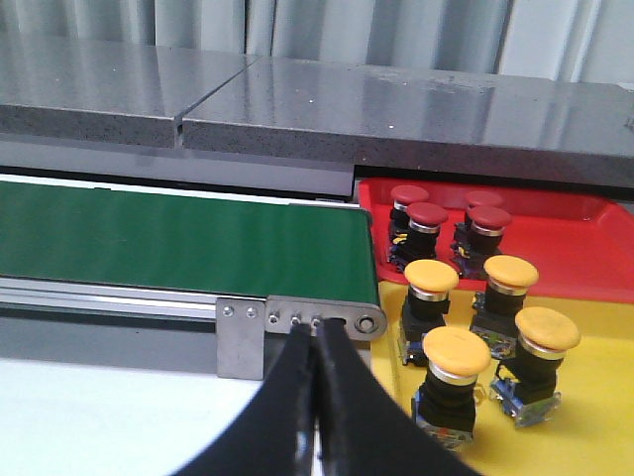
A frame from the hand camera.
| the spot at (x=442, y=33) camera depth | 1200 mm |
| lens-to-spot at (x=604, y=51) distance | 1130 mm |
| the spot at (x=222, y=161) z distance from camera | 639 mm |
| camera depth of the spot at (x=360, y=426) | 71 mm |
